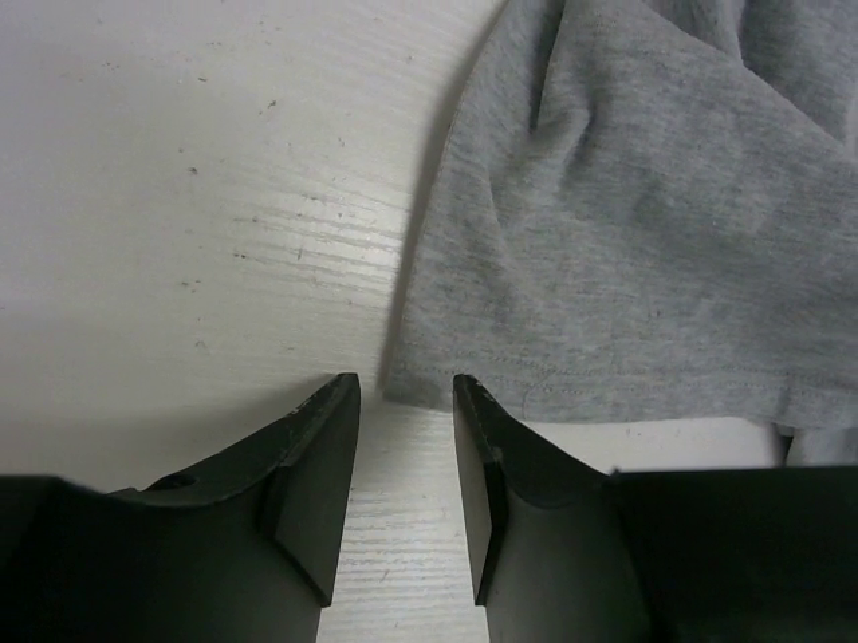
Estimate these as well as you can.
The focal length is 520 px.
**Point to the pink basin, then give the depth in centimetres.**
not found

**how far to the shirt seen at (x=630, y=228) from the fingertips**
about 10.9 cm

